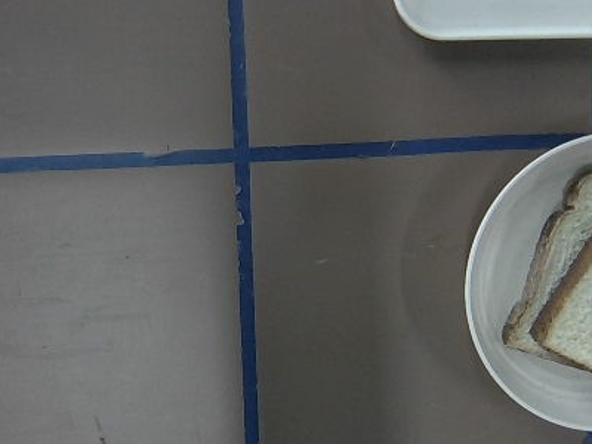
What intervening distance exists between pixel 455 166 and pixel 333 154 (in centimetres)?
8.3

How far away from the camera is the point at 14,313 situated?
1.470 feet

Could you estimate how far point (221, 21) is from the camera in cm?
44.3

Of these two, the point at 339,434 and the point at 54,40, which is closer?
the point at 54,40

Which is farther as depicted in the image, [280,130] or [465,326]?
[465,326]

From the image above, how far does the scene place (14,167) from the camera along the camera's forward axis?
0.438 m

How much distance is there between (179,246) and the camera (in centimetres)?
45.6

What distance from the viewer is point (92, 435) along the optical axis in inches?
18.21

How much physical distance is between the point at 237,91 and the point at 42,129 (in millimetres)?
130

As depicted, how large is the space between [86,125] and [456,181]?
249 mm

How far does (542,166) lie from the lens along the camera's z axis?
454mm

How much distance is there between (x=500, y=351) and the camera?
478 mm

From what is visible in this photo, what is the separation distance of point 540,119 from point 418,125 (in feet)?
0.274

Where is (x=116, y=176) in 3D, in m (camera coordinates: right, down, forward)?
(-0.118, -0.030, 0.446)

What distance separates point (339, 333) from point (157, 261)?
134 millimetres

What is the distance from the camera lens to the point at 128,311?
0.456 meters

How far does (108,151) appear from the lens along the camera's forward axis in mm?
444

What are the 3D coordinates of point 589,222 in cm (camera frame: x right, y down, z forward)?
(19.3, 0.1, 46.8)

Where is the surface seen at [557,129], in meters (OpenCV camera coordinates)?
(0.175, -0.062, 0.476)

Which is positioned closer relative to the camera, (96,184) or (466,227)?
(96,184)

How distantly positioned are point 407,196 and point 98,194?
20.7 centimetres
